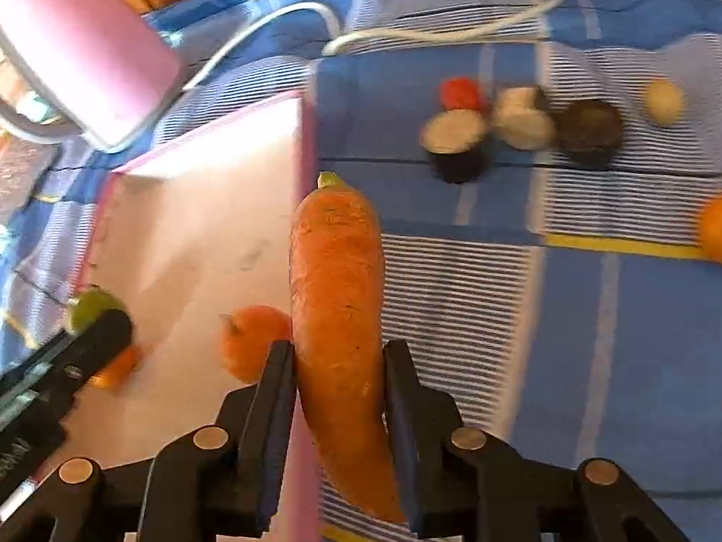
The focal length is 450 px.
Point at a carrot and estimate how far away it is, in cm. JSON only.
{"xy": [337, 254], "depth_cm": 11.9}
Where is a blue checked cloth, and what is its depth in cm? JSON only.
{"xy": [636, 340], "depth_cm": 15.2}
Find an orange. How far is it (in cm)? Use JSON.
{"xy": [720, 238], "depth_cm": 13.9}
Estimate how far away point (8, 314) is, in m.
0.379
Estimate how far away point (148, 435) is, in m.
0.223
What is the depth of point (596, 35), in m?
0.246
